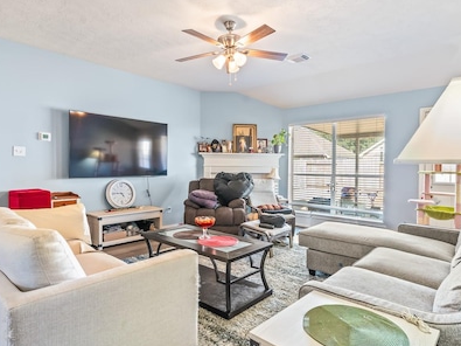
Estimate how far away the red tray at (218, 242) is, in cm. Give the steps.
Edge pixels: (197, 241), (238, 241)
Actual size ~ 36.4 cm
Size in pixels = 238 - 197 = 41 px
Focal length ~ 290 px
Distance from the camera = focal length * actual size / size in pixels = 290 * 36.4 / 41 = 257.5 cm
